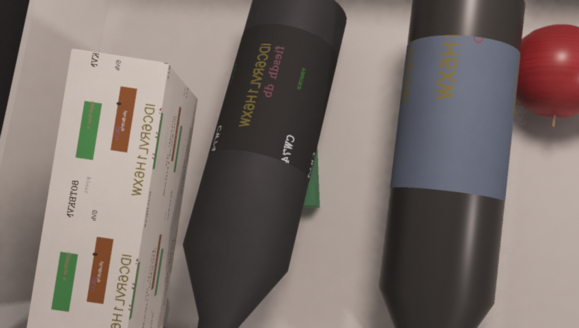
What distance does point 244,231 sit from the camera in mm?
519

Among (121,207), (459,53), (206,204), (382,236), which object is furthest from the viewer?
(382,236)

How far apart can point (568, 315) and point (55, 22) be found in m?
0.524

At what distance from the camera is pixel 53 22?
639 mm

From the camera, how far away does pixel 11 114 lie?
0.595 metres

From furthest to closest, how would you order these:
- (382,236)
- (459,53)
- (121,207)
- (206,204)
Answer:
1. (382,236)
2. (206,204)
3. (459,53)
4. (121,207)

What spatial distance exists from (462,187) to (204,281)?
0.206 m

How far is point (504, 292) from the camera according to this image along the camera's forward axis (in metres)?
0.584

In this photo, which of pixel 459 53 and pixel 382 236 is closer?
pixel 459 53

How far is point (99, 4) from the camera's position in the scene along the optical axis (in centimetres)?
71.1

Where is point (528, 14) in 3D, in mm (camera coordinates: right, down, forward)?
(217, -136, 623)

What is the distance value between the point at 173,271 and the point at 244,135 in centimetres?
18.6

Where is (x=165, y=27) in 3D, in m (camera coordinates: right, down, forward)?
(-0.128, -0.141, 0.708)

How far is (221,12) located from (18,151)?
0.785ft

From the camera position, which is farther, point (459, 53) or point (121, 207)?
point (459, 53)

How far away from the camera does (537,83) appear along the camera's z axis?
541 millimetres

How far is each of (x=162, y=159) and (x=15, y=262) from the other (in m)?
0.246

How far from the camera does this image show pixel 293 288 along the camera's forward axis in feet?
2.059

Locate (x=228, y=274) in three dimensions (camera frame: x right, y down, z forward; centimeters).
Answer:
(-4.6, 8.3, 51.8)

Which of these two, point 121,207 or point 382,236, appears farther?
point 382,236

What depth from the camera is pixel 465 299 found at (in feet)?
1.597

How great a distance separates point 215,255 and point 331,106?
0.672 feet

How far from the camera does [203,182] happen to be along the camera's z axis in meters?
0.552
